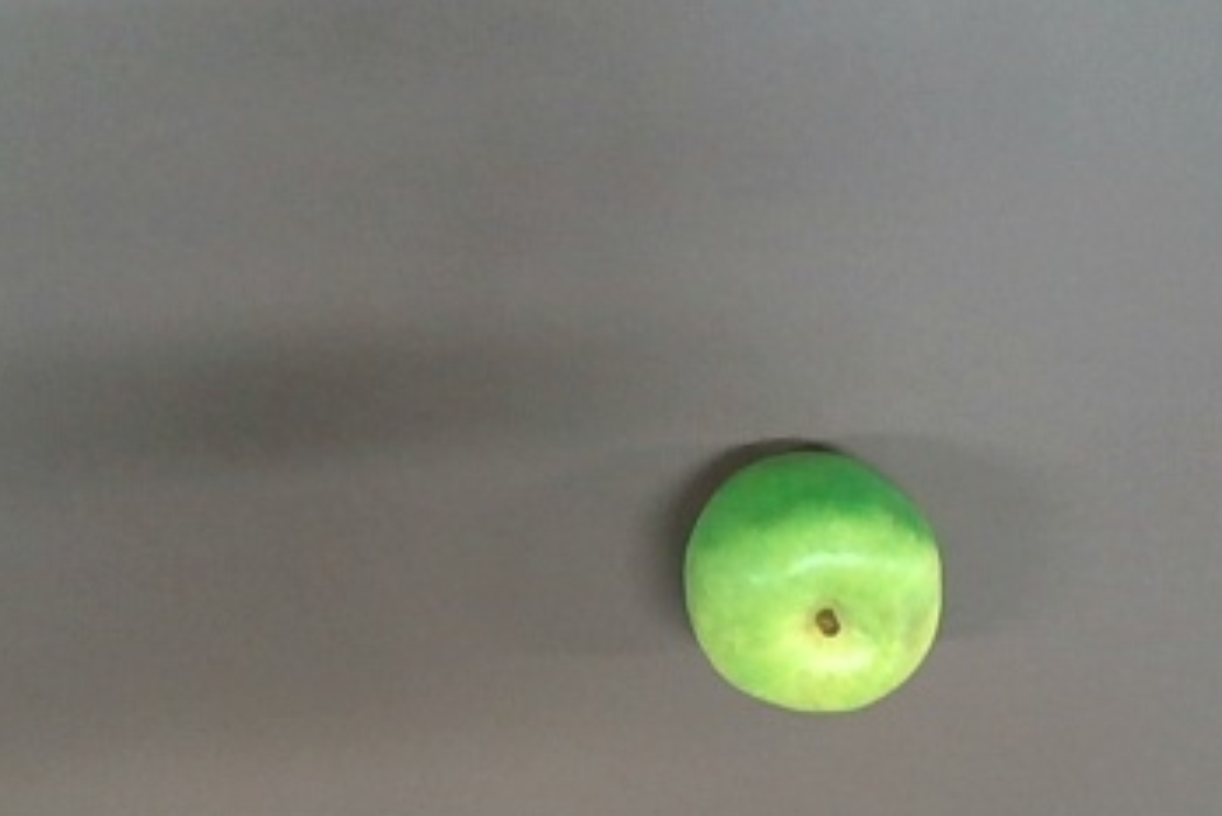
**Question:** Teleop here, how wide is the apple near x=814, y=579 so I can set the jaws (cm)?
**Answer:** It's about 8.0 cm across.

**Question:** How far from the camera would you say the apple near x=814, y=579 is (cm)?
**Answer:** It's 41.2 cm away.

